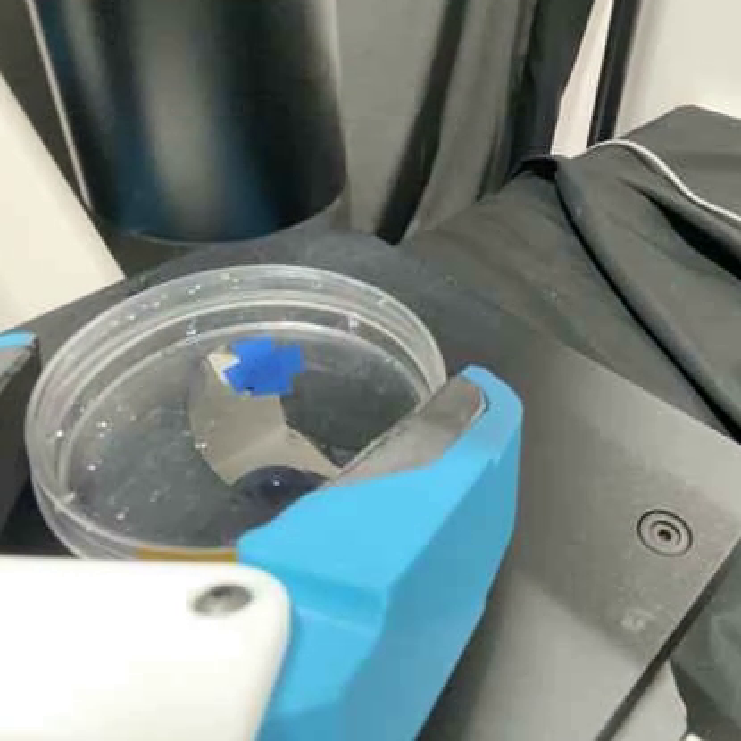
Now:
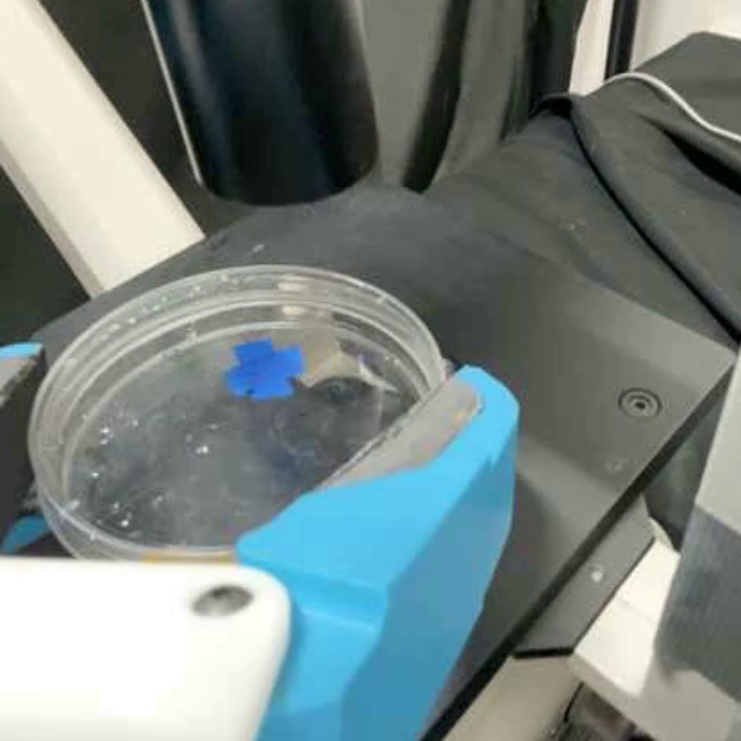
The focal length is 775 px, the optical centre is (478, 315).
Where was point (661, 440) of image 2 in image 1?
[696, 587]
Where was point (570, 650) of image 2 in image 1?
out of view
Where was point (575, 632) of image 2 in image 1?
out of view
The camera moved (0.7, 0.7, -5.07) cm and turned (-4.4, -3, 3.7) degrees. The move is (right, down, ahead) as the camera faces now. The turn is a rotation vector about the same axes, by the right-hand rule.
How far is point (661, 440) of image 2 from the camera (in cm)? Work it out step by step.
Match in image 1: (696, 587)
Lens distortion: small
Corrected for the turn = (696, 587) rotated by (4.4, 3, -3.7) degrees = (750, 510)
Disparity in x = 750 − 661 = 89 px
Pixels from centre = 750 − 478 = 272 px
Depth = (focal length × move right − pixels from centre × move ahead) / disparity = (775 × 0.7 − 272 × (-5.07)) / 89 = (542.5 − (-1379.04)) / 89 = 1921.54 / 89 = 21.6 cm
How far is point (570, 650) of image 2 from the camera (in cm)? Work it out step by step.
Match in image 1: out of view, so can't triangulate
Depth by eye ≈ 19.1 cm
